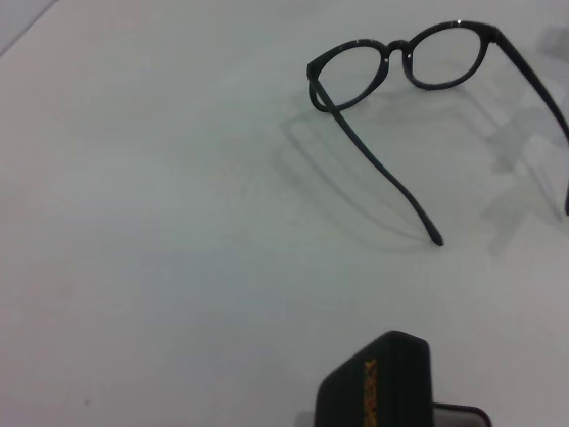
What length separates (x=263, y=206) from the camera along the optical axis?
399 mm

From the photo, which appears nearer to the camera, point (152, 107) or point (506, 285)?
point (506, 285)

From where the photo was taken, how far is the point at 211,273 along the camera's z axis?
36.3 centimetres

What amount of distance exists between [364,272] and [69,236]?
0.18m

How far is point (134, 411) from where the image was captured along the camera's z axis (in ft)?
1.00

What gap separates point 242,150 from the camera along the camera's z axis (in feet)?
1.42

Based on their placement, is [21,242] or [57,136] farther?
[57,136]

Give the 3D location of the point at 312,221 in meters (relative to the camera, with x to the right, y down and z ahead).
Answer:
(0.017, 0.005, 0.391)

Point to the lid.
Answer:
[373,397]

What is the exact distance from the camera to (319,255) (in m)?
0.37

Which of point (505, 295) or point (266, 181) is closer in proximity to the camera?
point (505, 295)

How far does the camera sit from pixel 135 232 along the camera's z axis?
0.38m

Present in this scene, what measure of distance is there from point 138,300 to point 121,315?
0.01 meters

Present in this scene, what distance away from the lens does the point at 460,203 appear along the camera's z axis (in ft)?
1.32

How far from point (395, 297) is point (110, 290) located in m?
0.16

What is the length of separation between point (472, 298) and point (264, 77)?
24.0cm

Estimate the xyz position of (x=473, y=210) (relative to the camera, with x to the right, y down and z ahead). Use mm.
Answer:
(119, -2, 399)

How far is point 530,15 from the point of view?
1.823 feet
